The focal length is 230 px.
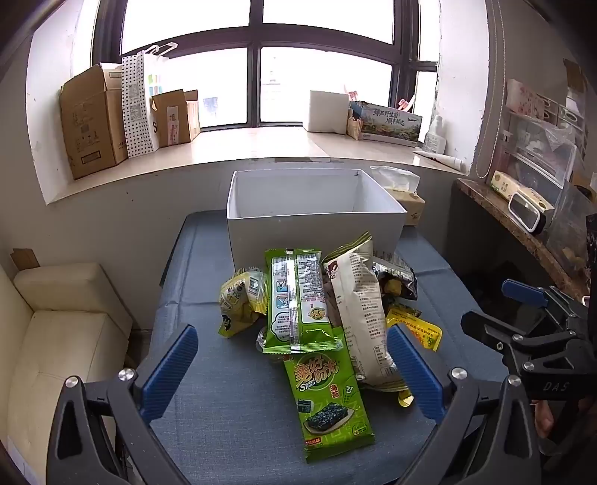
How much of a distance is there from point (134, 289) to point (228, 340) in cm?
62.1

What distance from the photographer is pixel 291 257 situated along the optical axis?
0.312 meters

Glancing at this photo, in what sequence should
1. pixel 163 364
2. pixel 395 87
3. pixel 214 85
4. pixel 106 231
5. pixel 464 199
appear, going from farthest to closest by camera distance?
pixel 395 87, pixel 214 85, pixel 464 199, pixel 106 231, pixel 163 364

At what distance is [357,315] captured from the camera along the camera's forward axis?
0.235 m

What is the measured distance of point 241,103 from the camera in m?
0.854

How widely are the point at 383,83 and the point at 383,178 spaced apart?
836 millimetres

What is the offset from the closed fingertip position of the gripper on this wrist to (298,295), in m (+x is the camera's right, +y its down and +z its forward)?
(0.005, 0.009, 0.139)

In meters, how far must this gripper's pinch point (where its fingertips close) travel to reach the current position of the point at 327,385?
0.139

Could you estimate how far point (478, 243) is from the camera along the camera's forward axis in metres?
0.864

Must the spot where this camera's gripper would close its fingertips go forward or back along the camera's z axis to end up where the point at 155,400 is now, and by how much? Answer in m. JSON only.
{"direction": "back", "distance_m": 0.069}

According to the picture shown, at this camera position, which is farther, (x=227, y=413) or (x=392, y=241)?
(x=392, y=241)

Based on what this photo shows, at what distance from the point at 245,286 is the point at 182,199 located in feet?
1.251

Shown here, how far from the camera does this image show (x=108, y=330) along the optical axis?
1.882ft

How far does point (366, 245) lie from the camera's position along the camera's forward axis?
273 millimetres

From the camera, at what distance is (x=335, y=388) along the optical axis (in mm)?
217

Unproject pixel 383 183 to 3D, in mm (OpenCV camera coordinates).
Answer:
(218, -184, 510)

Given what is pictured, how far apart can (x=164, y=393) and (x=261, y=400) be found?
0.200 meters

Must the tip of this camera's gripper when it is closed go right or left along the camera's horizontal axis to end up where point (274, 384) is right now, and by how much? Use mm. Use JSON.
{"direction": "left", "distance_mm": 25}

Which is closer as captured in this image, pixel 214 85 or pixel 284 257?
pixel 284 257

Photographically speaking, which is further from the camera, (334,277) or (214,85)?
(214,85)

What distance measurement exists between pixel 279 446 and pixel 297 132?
0.933 m

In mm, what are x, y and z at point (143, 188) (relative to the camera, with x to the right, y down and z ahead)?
(-391, -180, 479)

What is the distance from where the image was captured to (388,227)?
0.357 m

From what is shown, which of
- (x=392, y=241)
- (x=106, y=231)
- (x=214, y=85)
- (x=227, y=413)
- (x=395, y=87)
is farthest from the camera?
(x=395, y=87)

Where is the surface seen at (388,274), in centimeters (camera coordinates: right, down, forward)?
(13.3, 2.2, 30.4)

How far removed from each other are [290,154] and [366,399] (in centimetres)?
53.6

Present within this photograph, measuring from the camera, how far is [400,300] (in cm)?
35.8
